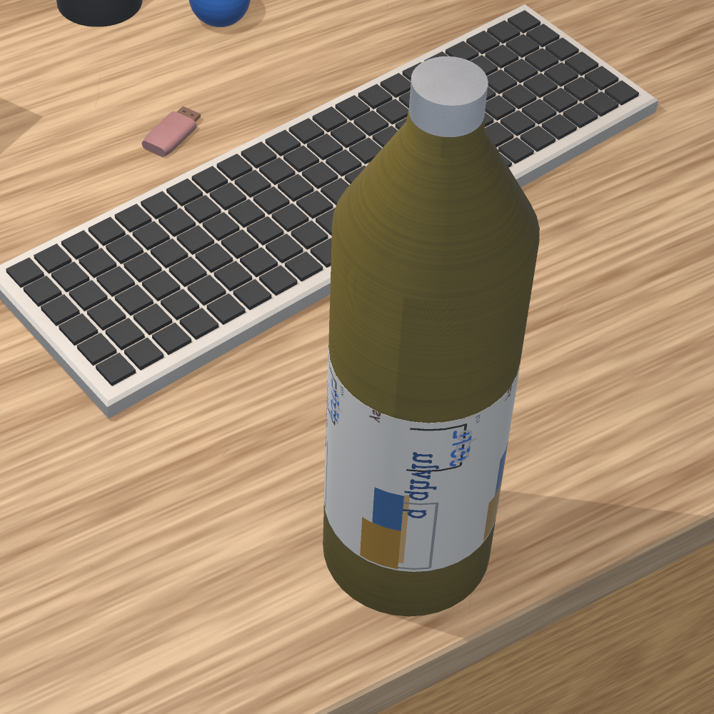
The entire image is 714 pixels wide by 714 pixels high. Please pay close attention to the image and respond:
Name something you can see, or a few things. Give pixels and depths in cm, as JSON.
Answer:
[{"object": "keyboard", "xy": [274, 214], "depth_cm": 103.0}]

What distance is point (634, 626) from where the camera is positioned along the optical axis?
5.909 feet

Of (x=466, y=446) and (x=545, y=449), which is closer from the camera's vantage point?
(x=466, y=446)

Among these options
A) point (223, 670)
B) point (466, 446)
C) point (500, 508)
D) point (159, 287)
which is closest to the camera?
point (466, 446)

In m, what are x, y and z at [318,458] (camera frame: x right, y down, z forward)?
(-0.021, 0.055, 0.928)

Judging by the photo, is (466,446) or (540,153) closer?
(466,446)

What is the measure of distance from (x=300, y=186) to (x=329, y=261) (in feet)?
0.221

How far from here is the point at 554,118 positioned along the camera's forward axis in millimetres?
1099

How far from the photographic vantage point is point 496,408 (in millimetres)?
760

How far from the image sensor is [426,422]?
74.6 centimetres

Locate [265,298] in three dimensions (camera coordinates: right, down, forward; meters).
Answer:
(-0.053, -0.034, 0.984)

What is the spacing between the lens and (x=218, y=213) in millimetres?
1033

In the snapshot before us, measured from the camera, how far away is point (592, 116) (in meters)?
1.101

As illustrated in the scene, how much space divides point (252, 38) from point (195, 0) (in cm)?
4.7

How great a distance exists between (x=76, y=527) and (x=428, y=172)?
326 mm

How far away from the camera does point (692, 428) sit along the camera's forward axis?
3.119 ft

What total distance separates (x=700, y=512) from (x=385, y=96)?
36.1 cm

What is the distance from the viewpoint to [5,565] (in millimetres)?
875
